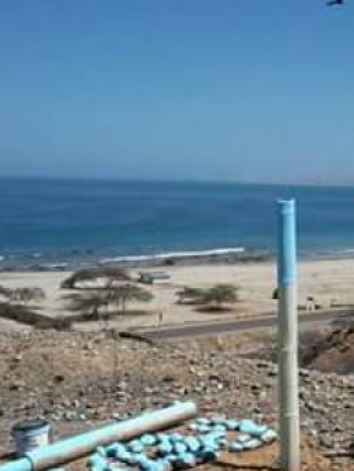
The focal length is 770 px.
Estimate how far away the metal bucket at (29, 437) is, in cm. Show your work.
Edge pixels: (11, 433), (52, 433)
Physical size ≈ 28.5 cm
Size in pixels = 52 − 11 = 41 px
Distance from the camera = focal length × physical size / size in pixels = 770 × 28.5 / 41 = 535.2 cm
